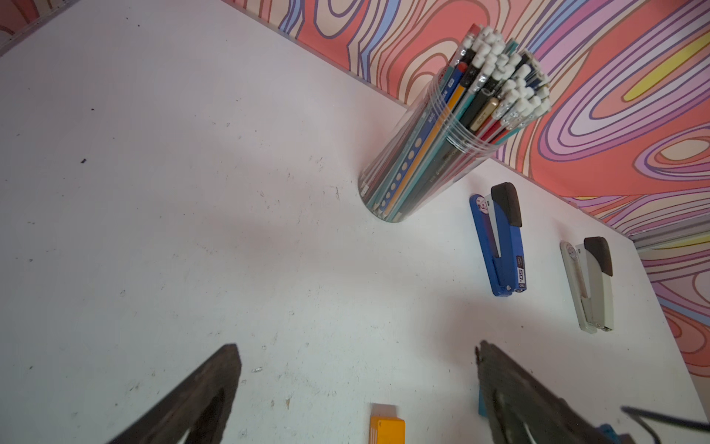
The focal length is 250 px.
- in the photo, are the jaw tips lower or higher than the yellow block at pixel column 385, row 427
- higher
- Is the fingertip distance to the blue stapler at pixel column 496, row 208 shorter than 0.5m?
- yes
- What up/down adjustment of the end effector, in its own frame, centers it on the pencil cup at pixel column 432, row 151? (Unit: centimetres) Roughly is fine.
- 4cm up
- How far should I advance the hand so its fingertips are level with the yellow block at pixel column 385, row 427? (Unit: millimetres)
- about 51mm
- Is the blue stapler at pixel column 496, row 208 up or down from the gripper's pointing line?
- down
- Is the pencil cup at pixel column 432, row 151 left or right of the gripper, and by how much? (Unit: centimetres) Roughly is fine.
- 7cm to the right
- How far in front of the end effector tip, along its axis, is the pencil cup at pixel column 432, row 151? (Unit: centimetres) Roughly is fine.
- about 16cm
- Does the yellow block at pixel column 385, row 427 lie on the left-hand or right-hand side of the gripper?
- right
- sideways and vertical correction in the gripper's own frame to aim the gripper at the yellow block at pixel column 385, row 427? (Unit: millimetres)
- 25mm to the right; 155mm down
